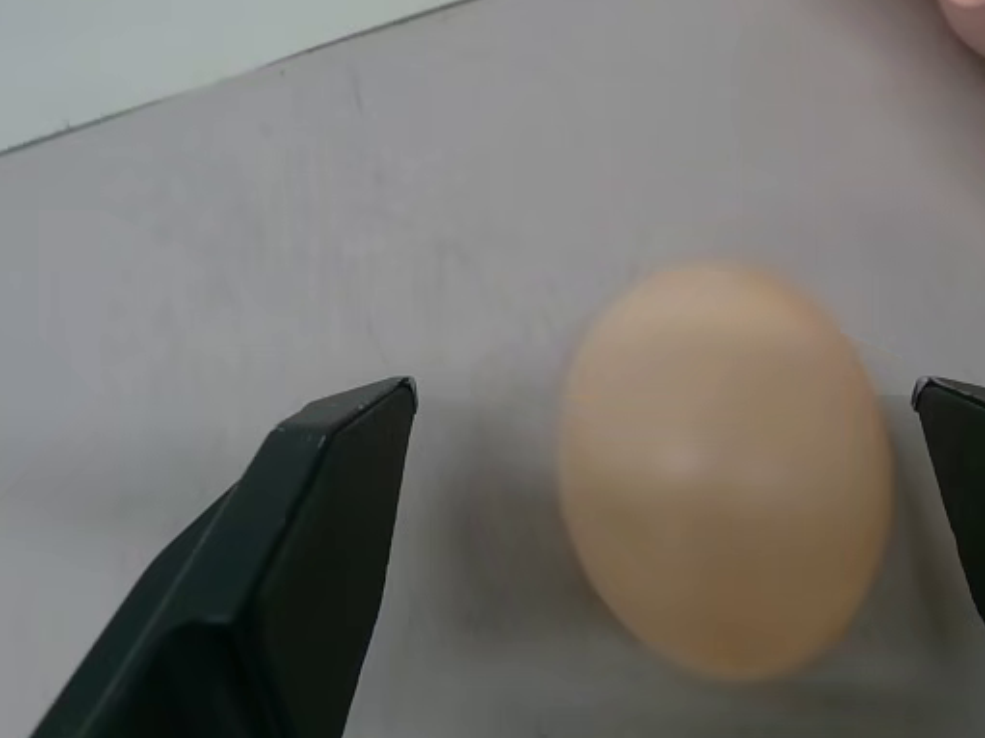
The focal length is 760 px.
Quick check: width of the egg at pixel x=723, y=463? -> about 4.1cm
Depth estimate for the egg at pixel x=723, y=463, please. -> about 8.2cm
